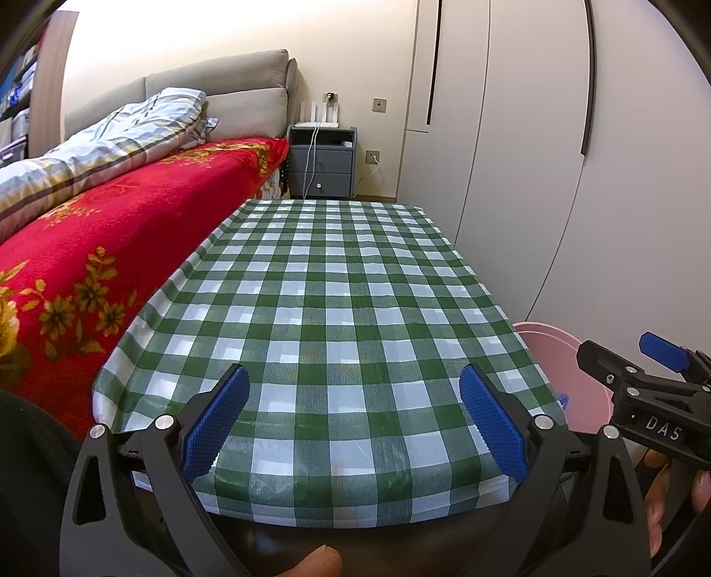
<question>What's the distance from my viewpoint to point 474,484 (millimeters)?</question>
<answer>about 166 mm</answer>
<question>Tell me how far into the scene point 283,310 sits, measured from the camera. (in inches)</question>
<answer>about 12.6 in</answer>
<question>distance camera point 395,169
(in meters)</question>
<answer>about 1.615 m</answer>
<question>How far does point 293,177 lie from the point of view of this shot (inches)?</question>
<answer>about 48.7 in</answer>
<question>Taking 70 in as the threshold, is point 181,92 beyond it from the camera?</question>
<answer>no</answer>
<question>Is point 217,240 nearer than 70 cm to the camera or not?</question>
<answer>yes</answer>
